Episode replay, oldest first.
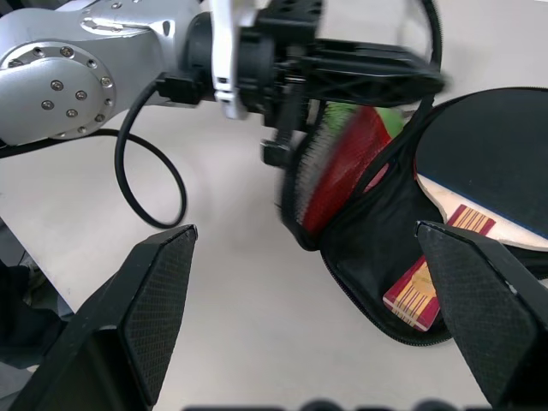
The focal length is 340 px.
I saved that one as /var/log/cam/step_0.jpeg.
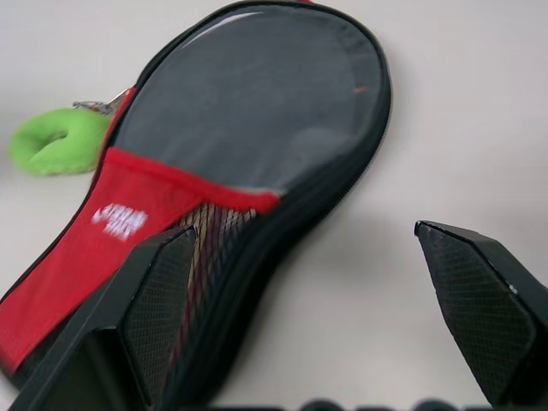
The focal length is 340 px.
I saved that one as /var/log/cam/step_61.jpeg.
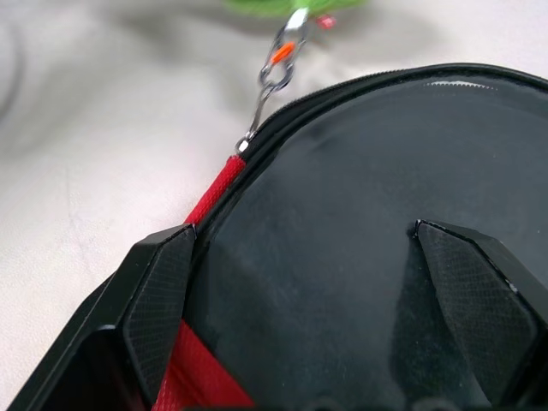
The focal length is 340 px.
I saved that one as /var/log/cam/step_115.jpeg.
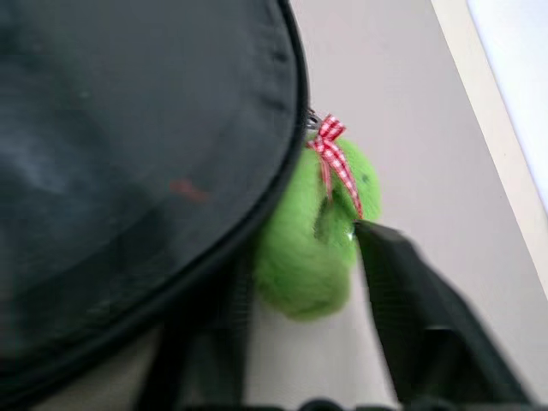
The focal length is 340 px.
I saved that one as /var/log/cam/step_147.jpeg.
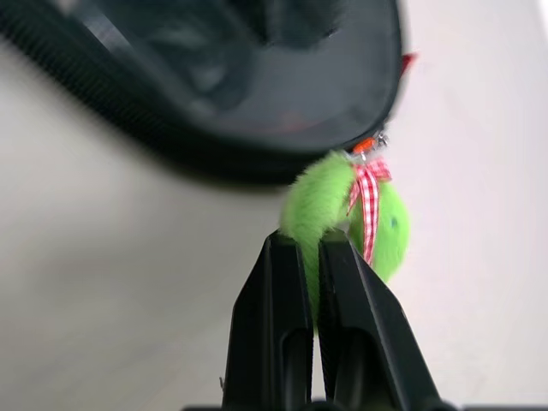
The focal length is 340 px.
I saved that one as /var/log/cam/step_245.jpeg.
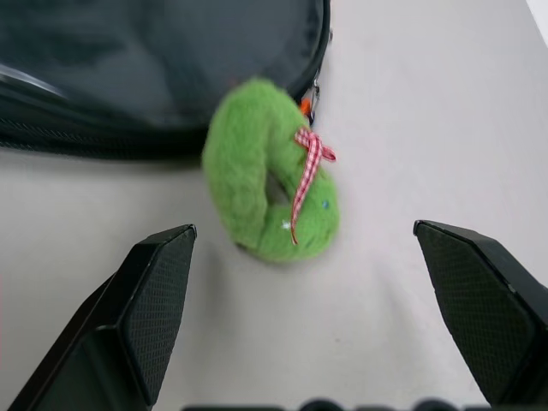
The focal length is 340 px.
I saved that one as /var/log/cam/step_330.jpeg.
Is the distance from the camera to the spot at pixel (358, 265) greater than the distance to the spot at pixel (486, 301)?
Yes.

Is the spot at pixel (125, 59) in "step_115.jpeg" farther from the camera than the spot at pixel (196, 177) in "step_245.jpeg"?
Yes.

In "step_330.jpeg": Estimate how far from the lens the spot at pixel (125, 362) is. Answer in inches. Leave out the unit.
2.4

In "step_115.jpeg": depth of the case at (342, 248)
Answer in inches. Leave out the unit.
4.0

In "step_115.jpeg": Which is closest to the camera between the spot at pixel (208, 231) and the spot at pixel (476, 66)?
spot at pixel (208, 231)

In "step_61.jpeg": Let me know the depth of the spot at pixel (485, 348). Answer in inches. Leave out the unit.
2.8

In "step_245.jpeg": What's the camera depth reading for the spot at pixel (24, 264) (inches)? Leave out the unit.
4.0

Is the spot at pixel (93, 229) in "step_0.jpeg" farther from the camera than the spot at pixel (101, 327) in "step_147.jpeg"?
Yes.

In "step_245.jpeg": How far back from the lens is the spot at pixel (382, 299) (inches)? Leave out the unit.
2.7

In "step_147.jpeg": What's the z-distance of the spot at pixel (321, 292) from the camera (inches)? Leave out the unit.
3.2

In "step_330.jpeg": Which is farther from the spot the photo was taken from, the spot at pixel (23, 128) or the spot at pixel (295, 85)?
spot at pixel (295, 85)

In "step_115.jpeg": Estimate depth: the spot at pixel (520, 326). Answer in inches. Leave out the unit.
2.4

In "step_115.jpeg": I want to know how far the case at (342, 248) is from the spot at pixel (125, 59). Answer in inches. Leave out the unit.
5.5

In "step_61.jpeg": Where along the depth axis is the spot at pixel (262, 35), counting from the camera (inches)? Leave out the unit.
10.0

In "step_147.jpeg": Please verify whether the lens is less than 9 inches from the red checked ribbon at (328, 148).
Yes.

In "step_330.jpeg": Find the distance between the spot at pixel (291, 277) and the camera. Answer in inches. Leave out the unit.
6.1

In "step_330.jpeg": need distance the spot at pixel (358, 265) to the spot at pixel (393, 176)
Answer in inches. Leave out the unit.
2.7

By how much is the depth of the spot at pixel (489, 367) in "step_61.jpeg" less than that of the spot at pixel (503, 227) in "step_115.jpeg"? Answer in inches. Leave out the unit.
1.4

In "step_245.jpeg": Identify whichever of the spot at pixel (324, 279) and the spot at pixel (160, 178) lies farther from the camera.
spot at pixel (160, 178)

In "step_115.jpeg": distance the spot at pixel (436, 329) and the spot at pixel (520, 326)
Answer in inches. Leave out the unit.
1.4

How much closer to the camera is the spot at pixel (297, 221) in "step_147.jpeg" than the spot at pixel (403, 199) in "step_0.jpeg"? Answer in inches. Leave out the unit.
7.5

